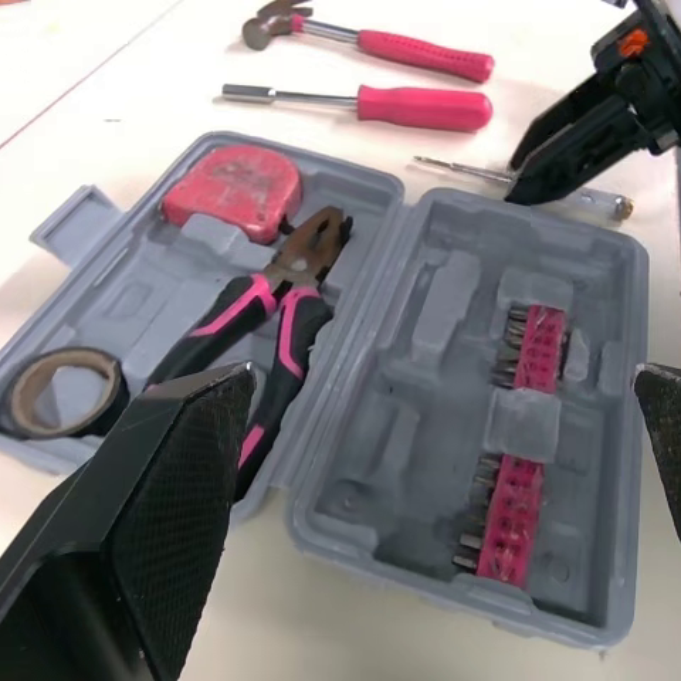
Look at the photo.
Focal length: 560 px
A vertical line starts at the photo's centre and slides sideways. To reach a side edge without ever crossing the tape roll, which way should it slide, left or right?
A: right
B: left
=> A
Pulling the tape roll toward the side edge of the photo it's farthest from: left or right?
A: right
B: left
=> A
